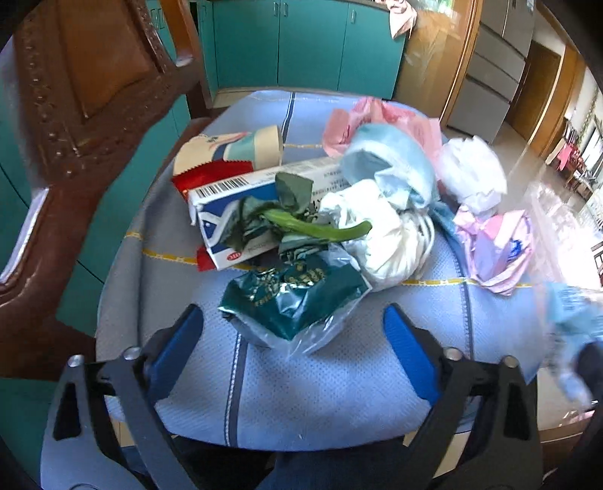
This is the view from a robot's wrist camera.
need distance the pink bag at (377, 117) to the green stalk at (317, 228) Looks like 152 mm.
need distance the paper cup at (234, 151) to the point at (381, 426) Looks like 216 mm.
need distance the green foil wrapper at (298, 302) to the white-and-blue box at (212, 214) Looks like 70 mm.
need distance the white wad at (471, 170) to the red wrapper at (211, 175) Looks like 211 mm.
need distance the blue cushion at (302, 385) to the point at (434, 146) Looks like 233 mm.
